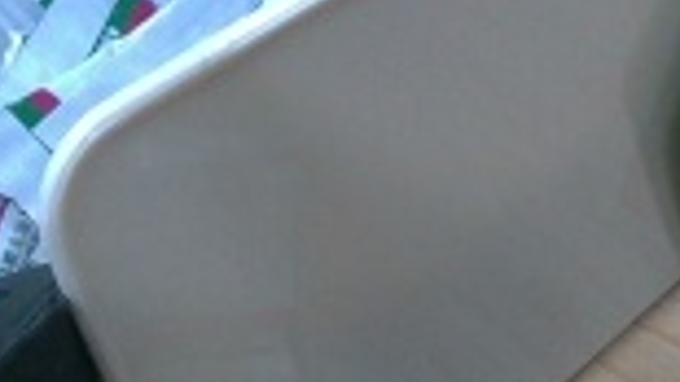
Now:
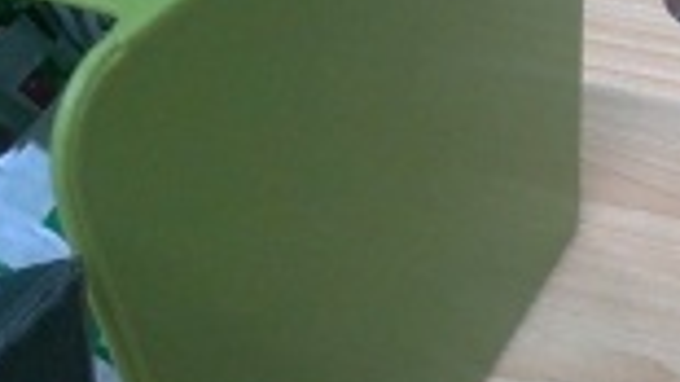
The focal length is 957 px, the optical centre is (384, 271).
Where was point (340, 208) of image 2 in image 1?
out of view
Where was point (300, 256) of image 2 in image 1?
out of view
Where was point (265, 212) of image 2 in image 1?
out of view
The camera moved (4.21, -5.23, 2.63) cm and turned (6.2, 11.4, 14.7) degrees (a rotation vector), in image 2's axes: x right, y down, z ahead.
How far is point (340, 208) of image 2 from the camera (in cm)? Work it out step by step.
Match in image 1: out of view, so can't triangulate
Depth by eye ~ 13.8 cm
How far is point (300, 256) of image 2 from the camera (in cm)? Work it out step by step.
Match in image 1: out of view, so can't triangulate
Depth by eye ~ 13.2 cm
